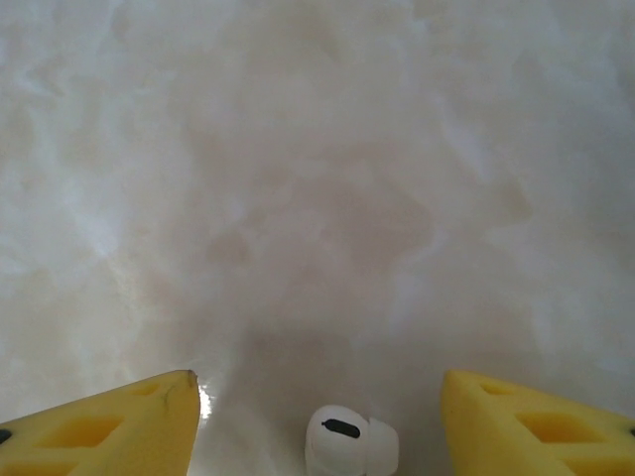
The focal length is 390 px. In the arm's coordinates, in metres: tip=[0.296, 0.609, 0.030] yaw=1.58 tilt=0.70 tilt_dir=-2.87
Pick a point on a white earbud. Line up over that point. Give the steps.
White earbud: pixel (349, 443)
Going straight down, the gripper lands at: (327, 384)
Gap right in the image ≈ 0.007 m
Gap up in the image ≈ -0.012 m
Image right, in the arm's axes = (cos(yaw), sin(yaw)) = (cos(1.58), sin(1.58)) = (-0.009, 1.000)
Image up, in the arm's axes = (-sin(yaw), cos(yaw)) = (-1.000, -0.009)
Move = gap right × image right + gap up × image up = 0.007 × (-0.009, 1.000) + (-0.012) × (-1.000, -0.009) = (0.012, 0.007) m
Target = tip + move = (0.296, 0.609) + (0.012, 0.007) = (0.308, 0.616) m
Distance to move = √(0.012² + 0.007²) = 0.014 m
Lined up already (within 0.02 m)? 0.014 < 0.02, so yes
